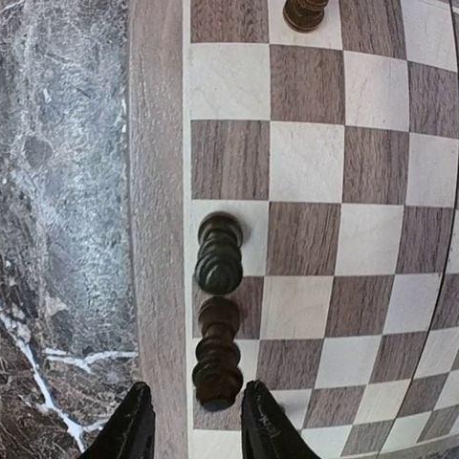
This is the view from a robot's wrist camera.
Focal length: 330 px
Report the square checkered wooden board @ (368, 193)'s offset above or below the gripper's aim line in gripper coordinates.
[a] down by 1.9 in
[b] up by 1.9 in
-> b
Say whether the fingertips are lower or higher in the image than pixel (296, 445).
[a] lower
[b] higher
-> b
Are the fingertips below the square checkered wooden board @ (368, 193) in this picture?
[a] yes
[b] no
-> a
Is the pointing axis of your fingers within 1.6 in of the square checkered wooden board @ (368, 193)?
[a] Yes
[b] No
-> b
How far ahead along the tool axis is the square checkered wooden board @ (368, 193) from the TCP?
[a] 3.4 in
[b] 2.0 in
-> b
